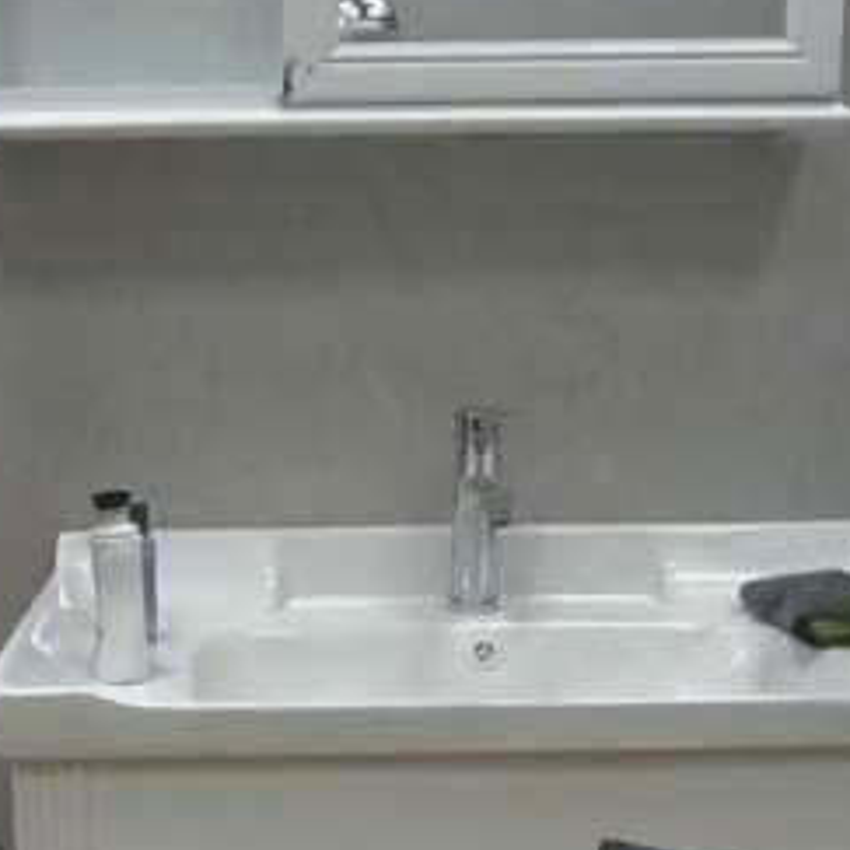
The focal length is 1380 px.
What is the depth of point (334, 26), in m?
1.157
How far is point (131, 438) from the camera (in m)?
1.334
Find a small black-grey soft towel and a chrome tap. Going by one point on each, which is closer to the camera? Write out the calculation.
Small black-grey soft towel: pixel (841, 610), depth ≈ 114.5 cm
Chrome tap: pixel (480, 505), depth ≈ 126.6 cm
Compare the depths: 114.5 < 126.6
Closer to the camera: small black-grey soft towel
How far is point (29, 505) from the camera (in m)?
1.347
